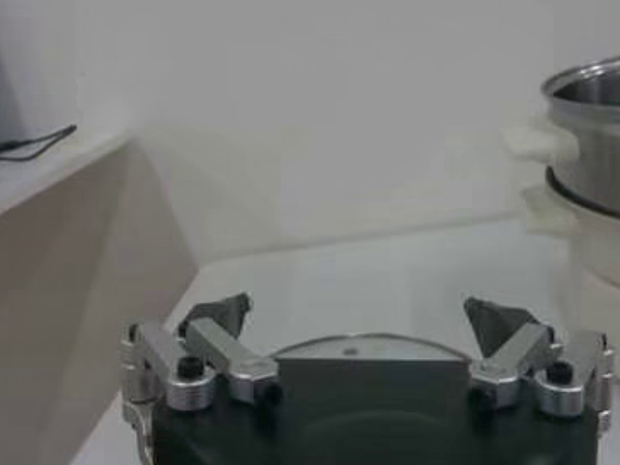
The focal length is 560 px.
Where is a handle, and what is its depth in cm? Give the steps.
Pixel: (542, 143)
Opposite edges: (505, 142), (578, 142)
Apparent size = 578 - 505 = 73 px
Physical size ~ 5.1 cm
Depth = focal length * physical size / apparent size = 560 * 5.1 / 73 = 39.1 cm
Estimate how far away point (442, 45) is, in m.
0.71
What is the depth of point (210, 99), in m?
0.75
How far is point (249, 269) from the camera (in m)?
0.75
